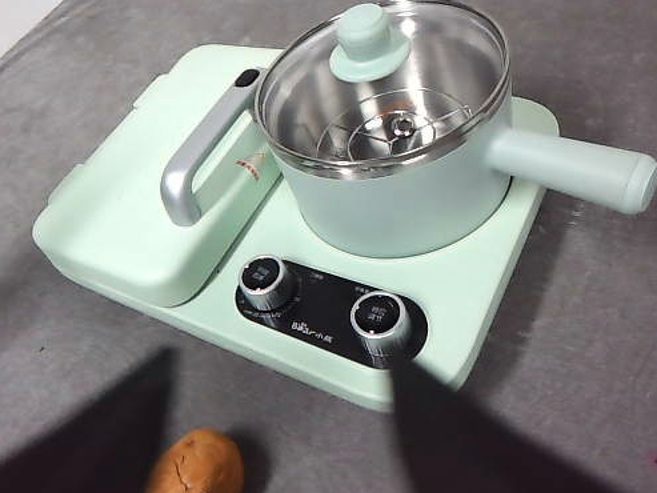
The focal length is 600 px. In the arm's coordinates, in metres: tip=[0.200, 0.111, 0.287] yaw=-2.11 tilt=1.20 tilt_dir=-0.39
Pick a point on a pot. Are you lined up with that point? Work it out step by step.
Pot: at (393, 131)
Where the gripper would land, going straight down: below the image
Offset right in the image ~ 0.027 m
Offset up in the image ~ 0.245 m
Image right, in the arm's axes = (cos(yaw), sin(yaw)) = (cos(-2.11), sin(-2.11)) = (-0.513, -0.858)
Image up, in the arm's axes = (-sin(yaw), cos(yaw)) = (0.858, -0.513)
Move = offset right * image right + offset up * image up = 0.027 * (-0.513, -0.858) + 0.245 * (0.858, -0.513) = (0.196, -0.149) m
New position = tip + move = (0.200, 0.111) + (0.196, -0.149) = (0.396, -0.038) m
Length of the move = sqrt(0.196**2 + (-0.149)**2) = 0.246 m
Lined up (within 0.02 m)? 0.246 >= 0.02, so no
